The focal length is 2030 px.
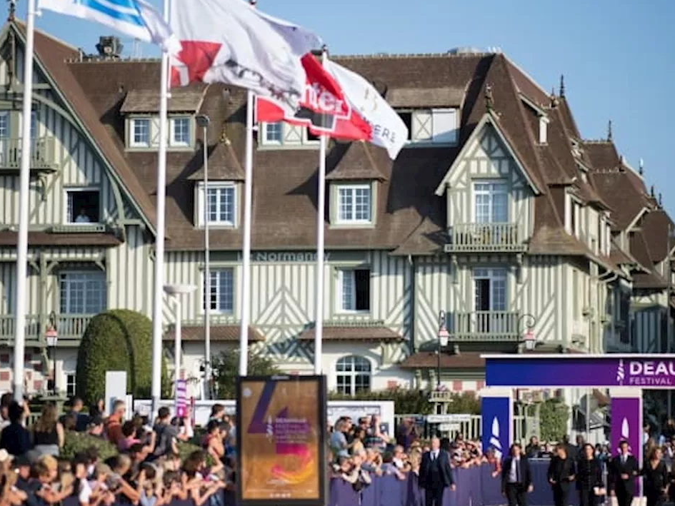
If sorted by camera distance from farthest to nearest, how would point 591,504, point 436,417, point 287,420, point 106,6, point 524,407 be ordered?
point 524,407
point 436,417
point 591,504
point 106,6
point 287,420

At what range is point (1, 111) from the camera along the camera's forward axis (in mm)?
63549

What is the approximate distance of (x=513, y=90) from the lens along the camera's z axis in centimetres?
6533

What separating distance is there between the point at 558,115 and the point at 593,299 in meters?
6.63

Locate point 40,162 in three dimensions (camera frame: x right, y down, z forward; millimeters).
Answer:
(-9171, -2800, 62990)

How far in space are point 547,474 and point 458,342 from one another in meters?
18.8

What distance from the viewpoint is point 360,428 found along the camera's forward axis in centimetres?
3553

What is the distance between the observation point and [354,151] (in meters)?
64.4

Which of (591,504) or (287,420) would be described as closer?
(287,420)

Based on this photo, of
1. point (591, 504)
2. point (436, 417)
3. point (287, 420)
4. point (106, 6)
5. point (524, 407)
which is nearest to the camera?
point (287, 420)

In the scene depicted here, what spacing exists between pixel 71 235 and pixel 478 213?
1267cm

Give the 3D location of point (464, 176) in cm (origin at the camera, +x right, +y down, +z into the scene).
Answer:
(391, -235, 6256)

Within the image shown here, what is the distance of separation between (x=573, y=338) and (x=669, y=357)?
1976 centimetres

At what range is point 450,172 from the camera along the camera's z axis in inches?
2456

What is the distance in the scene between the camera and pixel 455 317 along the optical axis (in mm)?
62531

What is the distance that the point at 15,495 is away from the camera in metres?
19.8

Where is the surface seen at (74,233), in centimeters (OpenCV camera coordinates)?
(-817, -60, 6344)

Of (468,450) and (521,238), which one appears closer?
(468,450)

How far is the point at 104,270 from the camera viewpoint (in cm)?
6376

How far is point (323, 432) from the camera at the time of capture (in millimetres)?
22024

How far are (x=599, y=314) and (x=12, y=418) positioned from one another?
4737cm

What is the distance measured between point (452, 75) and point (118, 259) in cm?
1237
